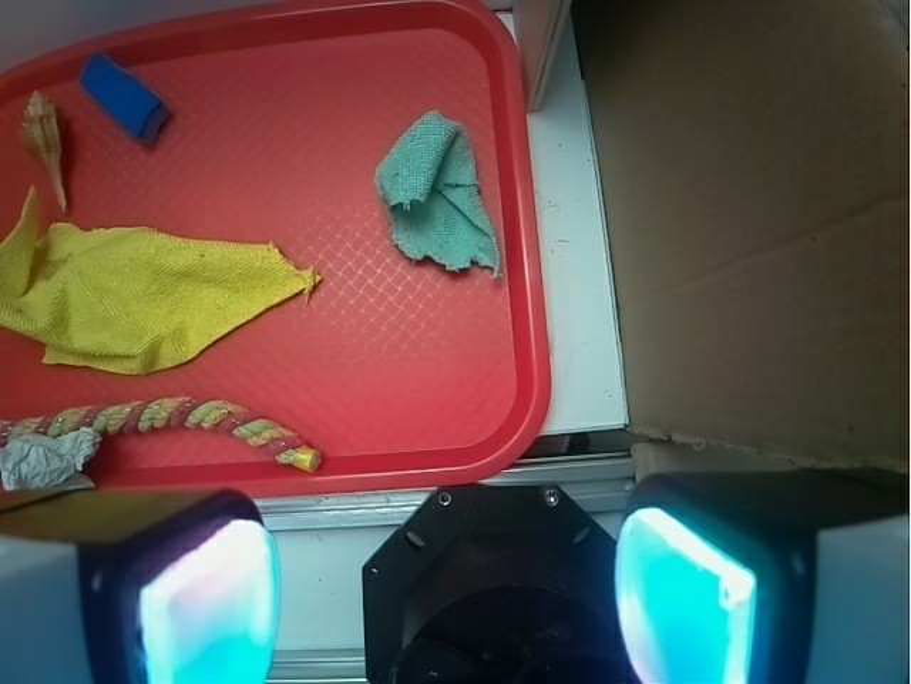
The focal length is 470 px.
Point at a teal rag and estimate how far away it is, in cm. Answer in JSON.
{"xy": [441, 193], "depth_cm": 27.4}
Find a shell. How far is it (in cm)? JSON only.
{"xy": [43, 140], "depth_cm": 27.1}
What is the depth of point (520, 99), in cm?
28.2
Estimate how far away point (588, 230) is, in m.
0.285
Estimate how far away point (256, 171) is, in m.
0.289
